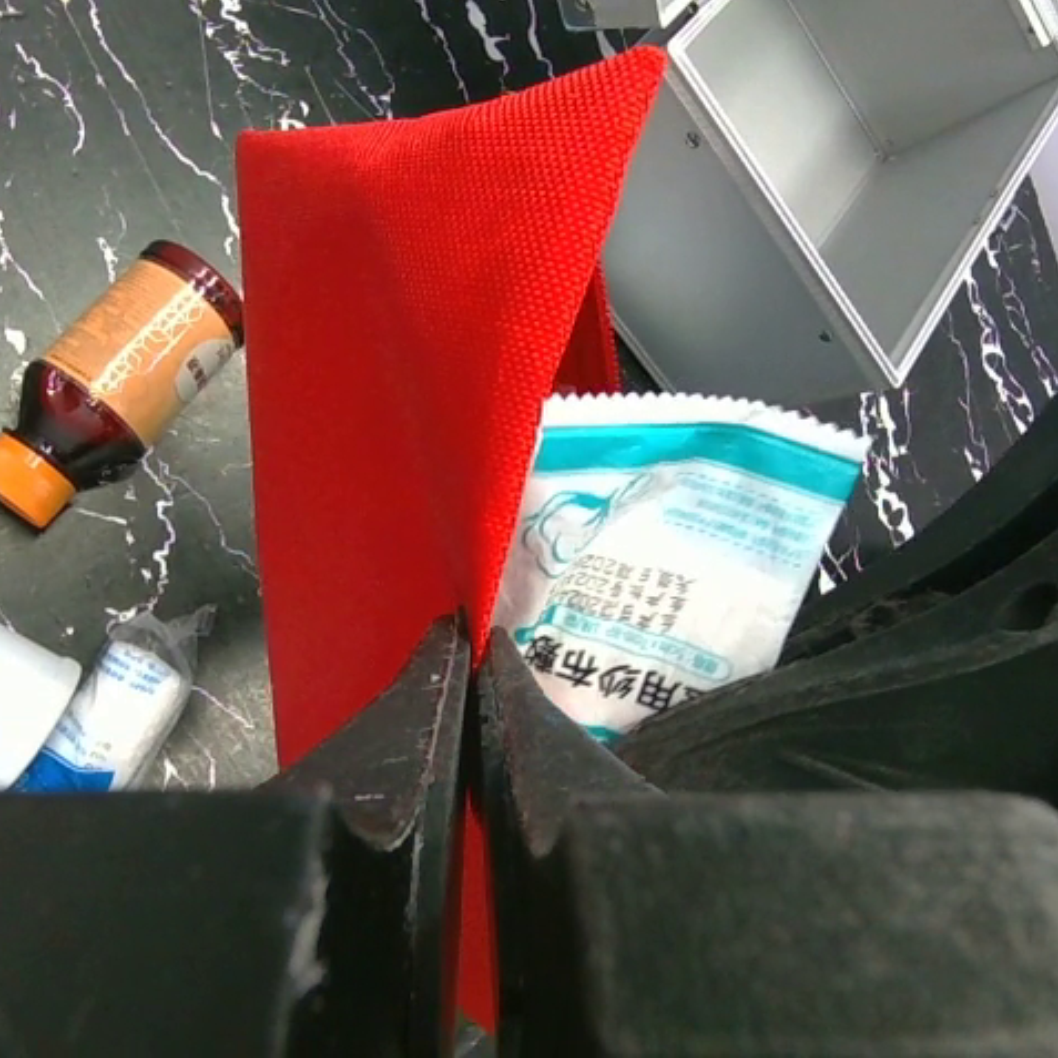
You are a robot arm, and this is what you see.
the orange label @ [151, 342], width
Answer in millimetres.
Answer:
It measures about 40 mm.
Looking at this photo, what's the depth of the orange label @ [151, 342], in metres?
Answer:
Maybe 0.28 m.
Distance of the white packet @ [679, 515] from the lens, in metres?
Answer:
0.14 m, roughly.
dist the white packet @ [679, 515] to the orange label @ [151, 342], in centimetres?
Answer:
About 20 cm apart.
